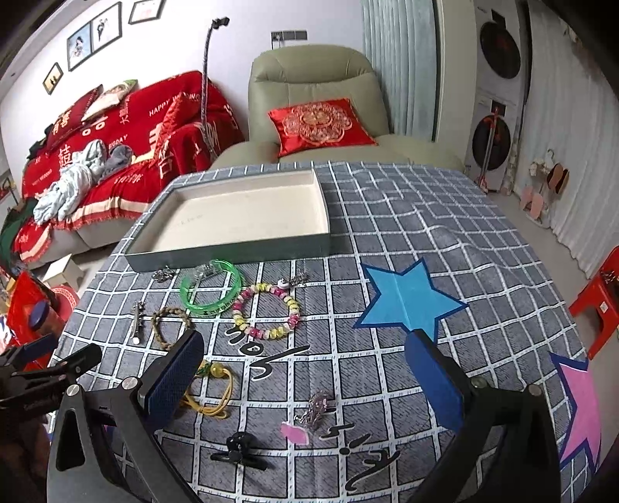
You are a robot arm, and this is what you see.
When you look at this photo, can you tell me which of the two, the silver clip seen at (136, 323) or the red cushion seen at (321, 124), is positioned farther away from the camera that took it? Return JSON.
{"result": "red cushion"}
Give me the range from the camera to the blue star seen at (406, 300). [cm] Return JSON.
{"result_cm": 23.8}
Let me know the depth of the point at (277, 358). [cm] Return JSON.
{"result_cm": 20.3}
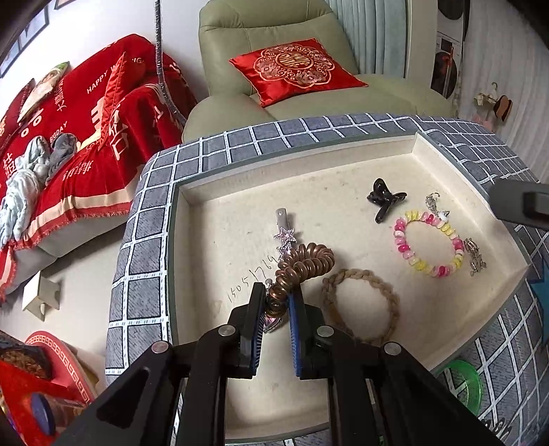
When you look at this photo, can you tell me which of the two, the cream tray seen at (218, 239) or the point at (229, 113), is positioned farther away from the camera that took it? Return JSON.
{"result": "point at (229, 113)"}
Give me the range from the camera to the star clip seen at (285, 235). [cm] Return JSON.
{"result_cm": 16.8}
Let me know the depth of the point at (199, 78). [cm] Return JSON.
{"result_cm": 114.1}
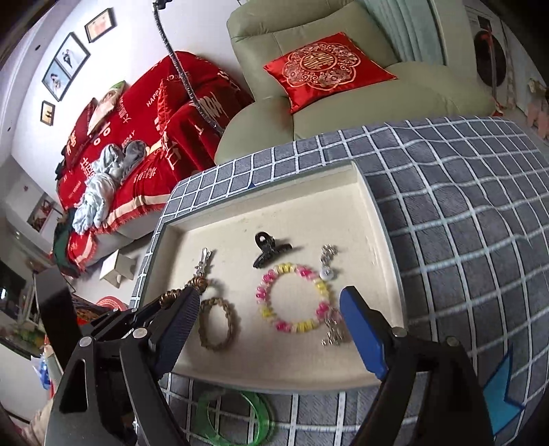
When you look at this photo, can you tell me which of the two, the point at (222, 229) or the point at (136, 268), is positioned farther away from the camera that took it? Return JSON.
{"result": "point at (136, 268)"}
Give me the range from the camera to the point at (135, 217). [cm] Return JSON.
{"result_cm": 105.3}
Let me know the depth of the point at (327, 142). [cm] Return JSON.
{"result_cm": 29.8}
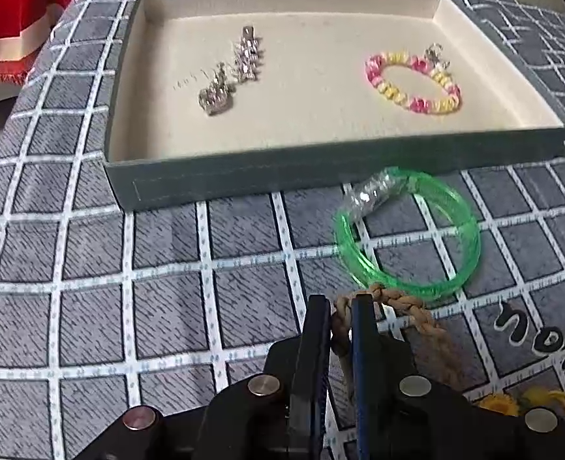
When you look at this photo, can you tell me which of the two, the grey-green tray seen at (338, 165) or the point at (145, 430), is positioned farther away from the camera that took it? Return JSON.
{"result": "grey-green tray seen at (338, 165)"}
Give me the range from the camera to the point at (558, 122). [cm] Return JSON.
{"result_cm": 23.1}
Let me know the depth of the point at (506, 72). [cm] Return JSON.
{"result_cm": 27.5}
